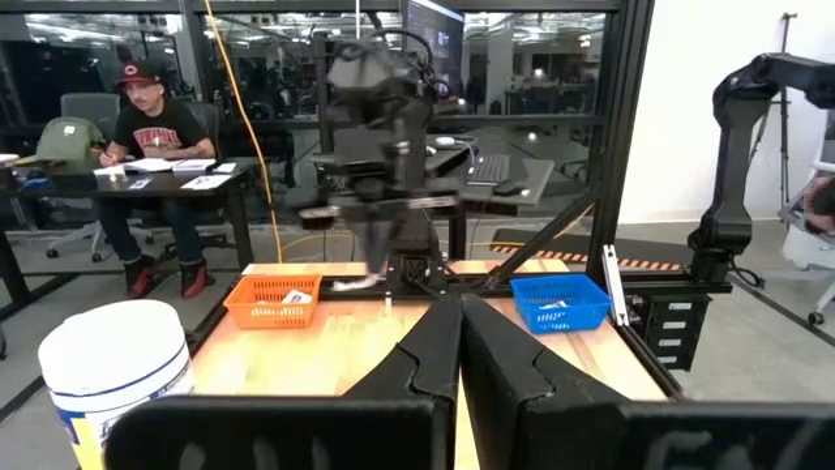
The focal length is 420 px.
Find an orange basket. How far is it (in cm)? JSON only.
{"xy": [253, 304], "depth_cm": 73.2}
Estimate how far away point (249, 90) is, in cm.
322.2
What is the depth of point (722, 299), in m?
2.358
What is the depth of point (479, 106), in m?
3.388
